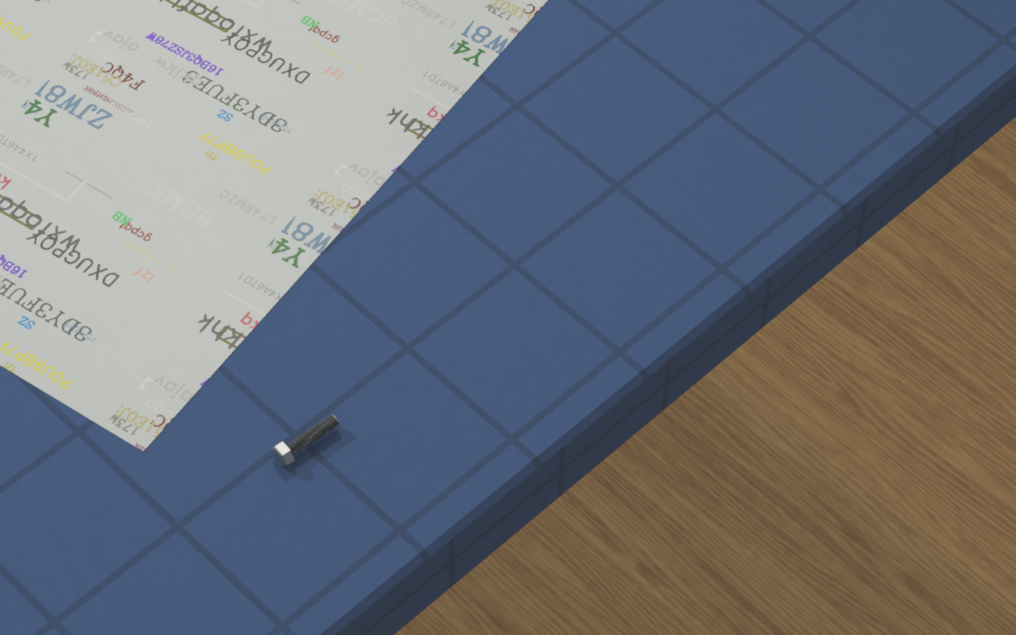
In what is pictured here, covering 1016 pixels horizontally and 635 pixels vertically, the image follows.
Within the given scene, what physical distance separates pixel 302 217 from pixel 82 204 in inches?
2.59

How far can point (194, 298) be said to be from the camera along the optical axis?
78.9 centimetres

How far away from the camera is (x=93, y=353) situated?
777mm

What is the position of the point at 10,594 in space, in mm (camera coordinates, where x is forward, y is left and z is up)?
(732, 134, -75)

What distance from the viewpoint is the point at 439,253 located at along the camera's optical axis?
0.80 metres

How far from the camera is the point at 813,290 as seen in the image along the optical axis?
1873mm

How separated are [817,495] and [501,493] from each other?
104.5 centimetres

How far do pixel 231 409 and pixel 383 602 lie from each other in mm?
74

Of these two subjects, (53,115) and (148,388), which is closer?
(148,388)

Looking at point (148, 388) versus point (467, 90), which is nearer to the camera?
point (148, 388)

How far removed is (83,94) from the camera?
2.735ft

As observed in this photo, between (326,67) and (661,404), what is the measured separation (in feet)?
0.49

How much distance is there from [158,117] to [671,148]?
0.514 feet

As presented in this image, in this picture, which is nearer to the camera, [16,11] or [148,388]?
[148,388]

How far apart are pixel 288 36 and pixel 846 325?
1.06m

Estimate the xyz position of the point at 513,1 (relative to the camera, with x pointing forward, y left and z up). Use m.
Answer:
(0.858, -0.002, 0.100)

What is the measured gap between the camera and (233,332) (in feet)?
2.57

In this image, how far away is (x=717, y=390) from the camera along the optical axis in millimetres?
1824

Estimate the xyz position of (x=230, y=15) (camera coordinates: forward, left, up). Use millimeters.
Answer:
(853, 87, 95)

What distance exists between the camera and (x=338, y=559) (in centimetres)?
73.9

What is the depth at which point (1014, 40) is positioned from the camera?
0.85 metres
